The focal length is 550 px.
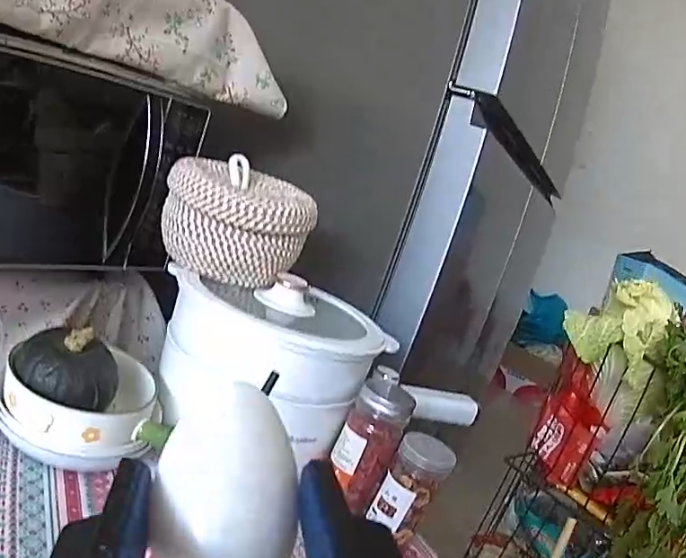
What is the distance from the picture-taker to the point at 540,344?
2.635m

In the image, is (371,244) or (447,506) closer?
(371,244)

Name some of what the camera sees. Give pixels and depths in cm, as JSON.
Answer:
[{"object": "white plastic spoon", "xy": [221, 517], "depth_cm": 10.3}]

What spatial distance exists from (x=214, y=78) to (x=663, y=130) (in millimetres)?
2637

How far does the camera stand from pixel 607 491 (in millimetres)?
529

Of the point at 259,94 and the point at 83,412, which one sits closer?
the point at 83,412

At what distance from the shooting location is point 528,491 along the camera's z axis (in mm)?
638

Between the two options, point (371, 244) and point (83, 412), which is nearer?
point (83, 412)

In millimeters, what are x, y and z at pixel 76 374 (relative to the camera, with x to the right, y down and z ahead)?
(-226, 80, 428)

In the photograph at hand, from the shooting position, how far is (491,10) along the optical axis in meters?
0.703

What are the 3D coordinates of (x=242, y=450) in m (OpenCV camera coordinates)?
(-0.021, 0.037, 0.113)

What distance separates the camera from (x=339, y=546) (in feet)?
0.272

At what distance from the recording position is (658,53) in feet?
8.003

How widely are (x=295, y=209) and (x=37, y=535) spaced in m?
0.382

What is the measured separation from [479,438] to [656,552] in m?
1.490

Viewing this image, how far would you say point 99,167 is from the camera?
0.602 meters

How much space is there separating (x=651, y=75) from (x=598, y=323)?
2665 mm

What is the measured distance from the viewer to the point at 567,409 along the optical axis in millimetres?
592
